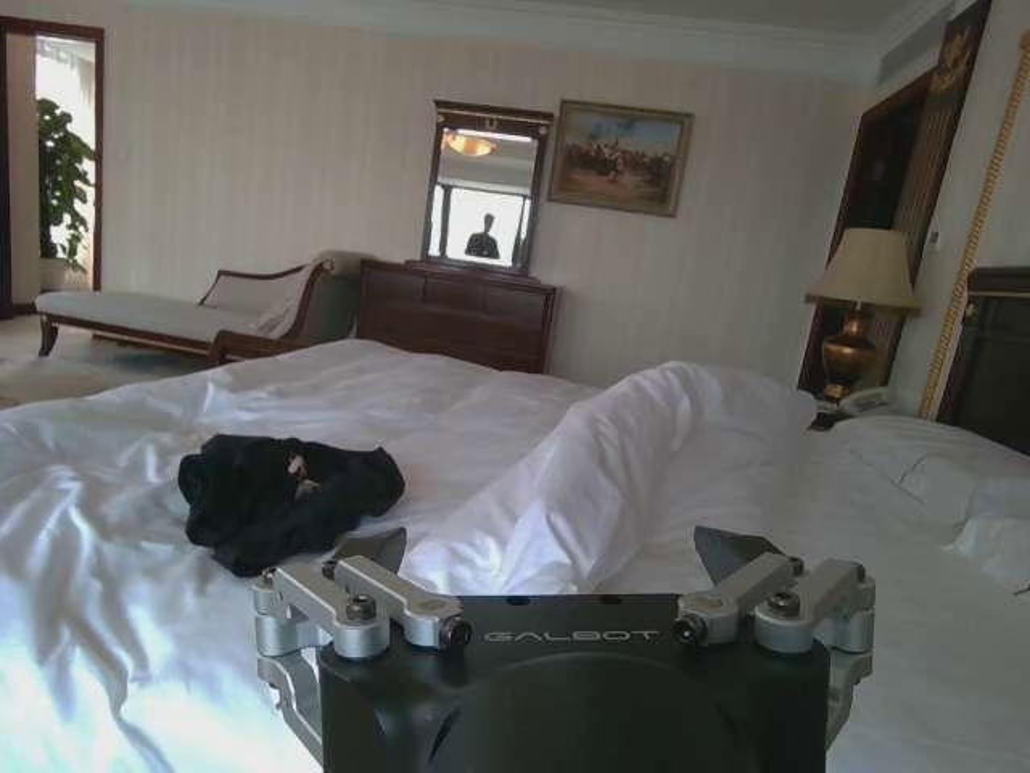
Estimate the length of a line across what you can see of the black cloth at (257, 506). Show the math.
Physical size ~ 23.9 cm
Endpoints: (188, 503), (383, 513)
Size in pixels = sqrt((383 - 188)**2 + (513 - 503)**2) = 195 px
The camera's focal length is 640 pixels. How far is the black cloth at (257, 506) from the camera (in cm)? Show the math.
Depth = focal length * physical size / size in pixels = 640 * 23.9 / 195 = 78.4 cm
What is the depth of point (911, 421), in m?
1.915
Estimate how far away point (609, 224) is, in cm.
385.7
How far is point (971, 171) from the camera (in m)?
2.319
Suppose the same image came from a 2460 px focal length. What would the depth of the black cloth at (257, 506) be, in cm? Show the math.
Depth = focal length * physical size / size in pixels = 2460 * 23.9 / 195 = 301.5 cm
